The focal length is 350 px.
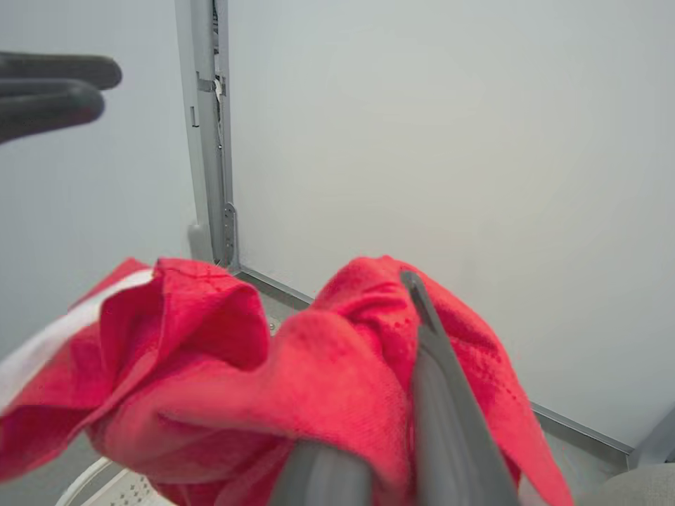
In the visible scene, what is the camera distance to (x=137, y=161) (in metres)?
0.576

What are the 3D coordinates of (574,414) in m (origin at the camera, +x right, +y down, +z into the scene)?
(0.437, 0.300, 0.580)

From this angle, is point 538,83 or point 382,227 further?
point 382,227

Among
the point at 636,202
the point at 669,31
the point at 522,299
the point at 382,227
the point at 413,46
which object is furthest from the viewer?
the point at 382,227

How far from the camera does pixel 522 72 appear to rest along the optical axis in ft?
1.411

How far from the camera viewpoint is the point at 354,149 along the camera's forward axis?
0.611 meters

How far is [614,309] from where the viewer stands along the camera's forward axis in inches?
18.83

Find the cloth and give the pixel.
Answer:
(248, 393)

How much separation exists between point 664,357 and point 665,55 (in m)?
0.433

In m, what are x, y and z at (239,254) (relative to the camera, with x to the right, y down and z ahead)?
(-0.240, 0.005, 0.893)

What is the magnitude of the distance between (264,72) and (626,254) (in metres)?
0.669

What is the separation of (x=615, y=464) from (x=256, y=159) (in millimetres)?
940

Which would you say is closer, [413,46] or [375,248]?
[413,46]

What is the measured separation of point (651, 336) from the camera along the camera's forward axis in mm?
463

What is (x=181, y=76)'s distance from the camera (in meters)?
0.581

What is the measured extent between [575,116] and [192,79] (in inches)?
23.38

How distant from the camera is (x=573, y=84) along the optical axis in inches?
15.96

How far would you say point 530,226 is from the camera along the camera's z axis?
501 millimetres
